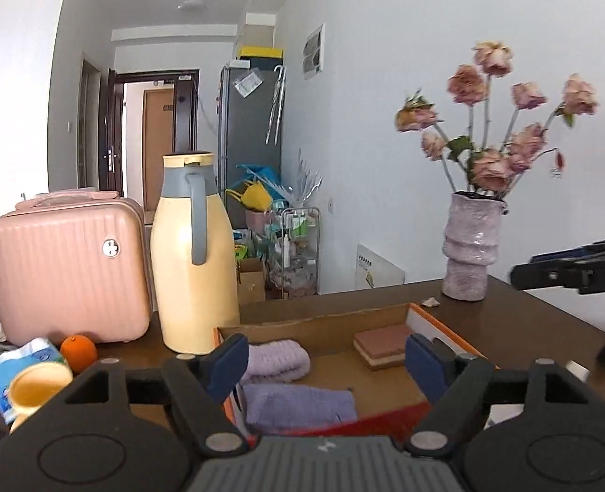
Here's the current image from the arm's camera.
larger camera distance the surface at x=40, y=333 or the surface at x=256, y=94: The surface at x=256, y=94
the surface at x=238, y=395 depth value: 0.4 metres
distance camera to the surface at x=585, y=157: 0.6 metres
the surface at x=307, y=234 or the surface at x=378, y=236 farther away: The surface at x=307, y=234
lens-to-surface at x=277, y=154 distance: 3.1 metres
direct distance the surface at x=307, y=234–the surface at x=277, y=154: 1.2 metres
